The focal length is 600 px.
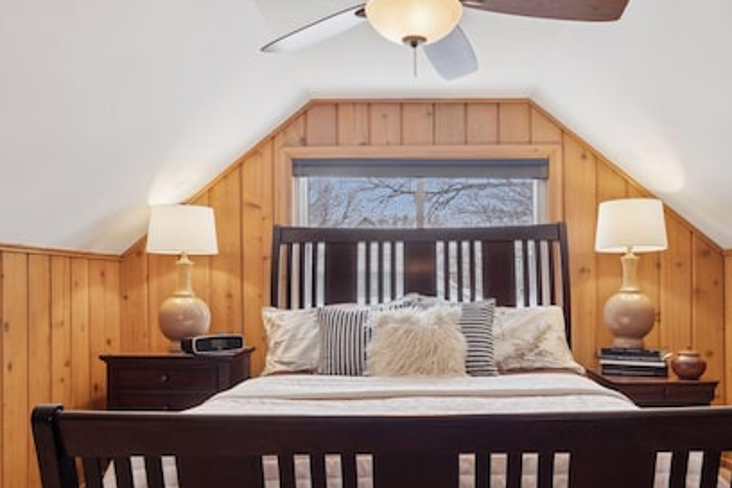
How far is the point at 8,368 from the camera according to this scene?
3015mm

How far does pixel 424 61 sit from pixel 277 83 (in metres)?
0.86

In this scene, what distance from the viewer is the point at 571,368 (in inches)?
114

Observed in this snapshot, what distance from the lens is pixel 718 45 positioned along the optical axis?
2264mm

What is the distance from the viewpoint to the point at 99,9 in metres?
2.32

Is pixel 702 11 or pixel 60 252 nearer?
pixel 702 11

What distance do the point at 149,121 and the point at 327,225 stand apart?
54.4 inches

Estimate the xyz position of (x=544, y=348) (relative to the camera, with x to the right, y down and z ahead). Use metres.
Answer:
(0.92, 0.54, 2.98)

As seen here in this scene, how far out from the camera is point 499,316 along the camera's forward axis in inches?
125

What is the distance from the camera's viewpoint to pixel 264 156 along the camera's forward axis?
408cm

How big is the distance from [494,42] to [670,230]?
170 cm

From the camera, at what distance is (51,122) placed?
258 centimetres

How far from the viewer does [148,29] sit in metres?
2.58

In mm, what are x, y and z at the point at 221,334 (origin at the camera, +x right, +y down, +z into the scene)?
(-868, 560, 3707)

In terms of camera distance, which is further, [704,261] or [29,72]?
[704,261]

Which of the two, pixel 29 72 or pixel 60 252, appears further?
pixel 60 252

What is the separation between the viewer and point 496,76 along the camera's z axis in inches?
142

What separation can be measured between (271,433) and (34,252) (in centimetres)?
246

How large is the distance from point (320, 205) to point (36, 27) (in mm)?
2164

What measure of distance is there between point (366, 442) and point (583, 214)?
2.96 m

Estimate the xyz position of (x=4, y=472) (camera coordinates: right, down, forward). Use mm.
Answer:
(-1701, 1092, 2931)

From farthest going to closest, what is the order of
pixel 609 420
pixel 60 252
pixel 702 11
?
pixel 60 252 > pixel 702 11 > pixel 609 420

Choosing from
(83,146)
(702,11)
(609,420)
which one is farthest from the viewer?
(83,146)
